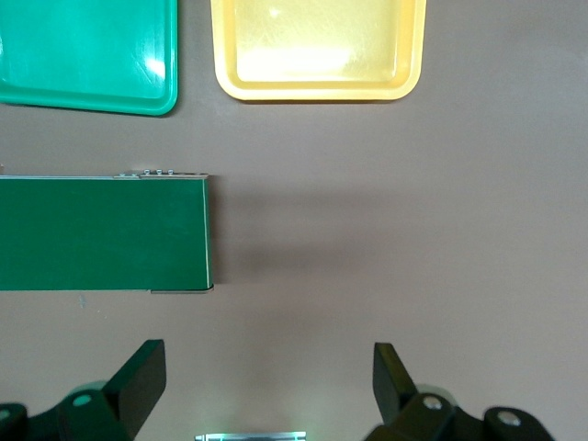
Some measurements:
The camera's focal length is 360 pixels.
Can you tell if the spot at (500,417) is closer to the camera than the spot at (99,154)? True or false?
true
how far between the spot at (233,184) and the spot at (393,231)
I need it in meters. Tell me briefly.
Looks like 0.249 metres.
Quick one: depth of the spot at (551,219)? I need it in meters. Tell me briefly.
Close to 0.546 metres.
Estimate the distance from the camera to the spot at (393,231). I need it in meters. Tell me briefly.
That's 0.540 metres.
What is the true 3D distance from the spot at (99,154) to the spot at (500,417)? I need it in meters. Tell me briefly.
Estimated: 0.536 metres.
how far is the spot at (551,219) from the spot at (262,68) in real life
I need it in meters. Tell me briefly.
Just about 0.490 metres.
